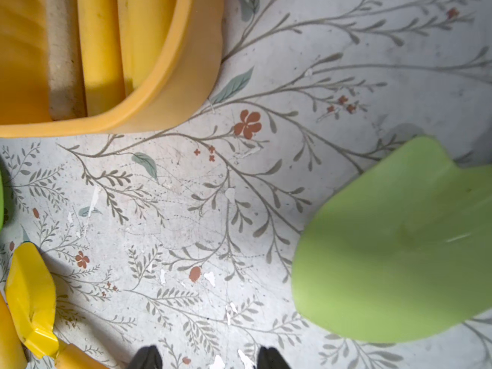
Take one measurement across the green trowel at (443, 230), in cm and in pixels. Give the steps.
Real span ~ 7.8 cm
Edges: (424, 137), (463, 320)
Span in the image = sqrt((463 - 424)**2 + (320 - 137)**2) = 187 px
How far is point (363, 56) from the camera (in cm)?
12.4
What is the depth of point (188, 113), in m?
0.145
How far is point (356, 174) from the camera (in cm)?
13.1
